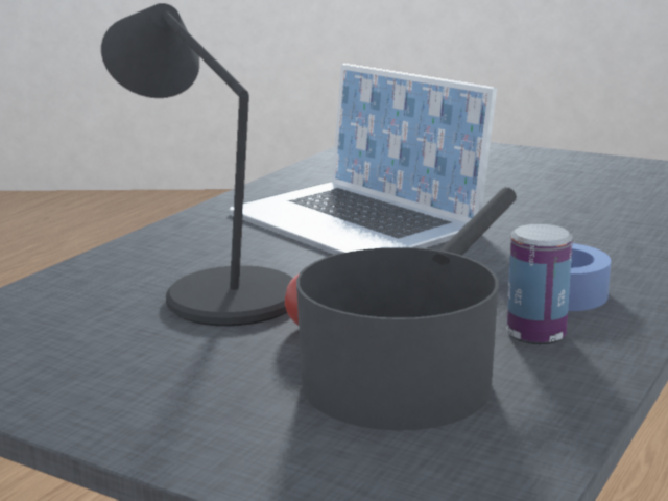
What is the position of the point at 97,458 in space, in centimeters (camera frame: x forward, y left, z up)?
(91.3, 21.5, -19.0)

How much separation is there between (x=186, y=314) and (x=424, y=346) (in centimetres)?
37.7

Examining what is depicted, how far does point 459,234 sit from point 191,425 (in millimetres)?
364

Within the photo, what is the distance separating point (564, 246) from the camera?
3.599 feet

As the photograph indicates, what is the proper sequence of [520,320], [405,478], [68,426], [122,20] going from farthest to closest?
[122,20] > [520,320] > [68,426] > [405,478]

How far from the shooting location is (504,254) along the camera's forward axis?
1.417 metres

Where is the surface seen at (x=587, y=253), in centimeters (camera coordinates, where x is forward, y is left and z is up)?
(127.6, -31.6, -0.3)

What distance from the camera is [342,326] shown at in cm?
93.5

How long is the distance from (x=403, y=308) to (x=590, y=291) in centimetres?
24.9

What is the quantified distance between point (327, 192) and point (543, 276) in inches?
25.02

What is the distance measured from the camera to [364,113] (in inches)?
65.32

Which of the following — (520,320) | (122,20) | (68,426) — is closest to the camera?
(68,426)

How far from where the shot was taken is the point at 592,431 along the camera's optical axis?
951mm

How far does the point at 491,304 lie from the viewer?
96.6cm

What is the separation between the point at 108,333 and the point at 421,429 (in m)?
0.418

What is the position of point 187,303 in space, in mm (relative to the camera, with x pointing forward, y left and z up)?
(1216, 177, -64)

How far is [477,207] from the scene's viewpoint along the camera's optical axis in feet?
4.909

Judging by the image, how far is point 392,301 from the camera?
112.0 centimetres

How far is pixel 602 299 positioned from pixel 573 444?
1.135 ft

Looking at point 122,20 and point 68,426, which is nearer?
point 68,426

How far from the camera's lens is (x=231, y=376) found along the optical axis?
1069 millimetres

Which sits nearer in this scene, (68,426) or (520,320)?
(68,426)
